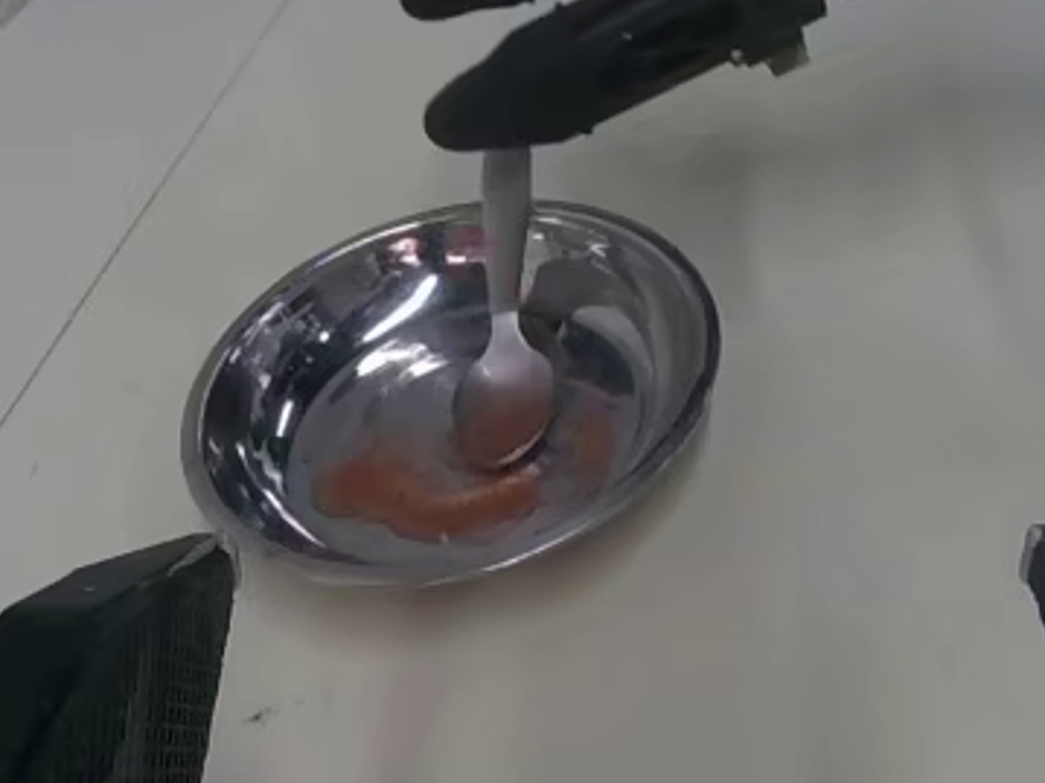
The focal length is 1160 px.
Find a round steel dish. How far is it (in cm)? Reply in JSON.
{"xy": [342, 365], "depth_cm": 33.2}
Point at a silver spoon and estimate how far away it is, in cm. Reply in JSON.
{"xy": [510, 388], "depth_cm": 31.4}
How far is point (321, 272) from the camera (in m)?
0.335
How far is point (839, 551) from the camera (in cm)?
26.2
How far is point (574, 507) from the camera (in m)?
0.268
